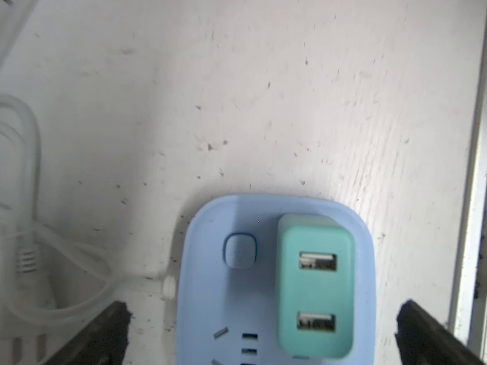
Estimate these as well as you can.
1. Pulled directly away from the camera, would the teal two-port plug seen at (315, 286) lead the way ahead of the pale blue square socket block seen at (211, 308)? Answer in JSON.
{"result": "no"}
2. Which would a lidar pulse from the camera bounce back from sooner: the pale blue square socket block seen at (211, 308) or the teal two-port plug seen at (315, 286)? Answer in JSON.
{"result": "the teal two-port plug"}
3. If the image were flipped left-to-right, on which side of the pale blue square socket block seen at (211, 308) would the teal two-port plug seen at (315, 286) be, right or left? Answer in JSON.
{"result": "left"}
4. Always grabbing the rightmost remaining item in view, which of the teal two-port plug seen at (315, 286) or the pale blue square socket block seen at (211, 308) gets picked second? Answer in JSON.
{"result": "the pale blue square socket block"}
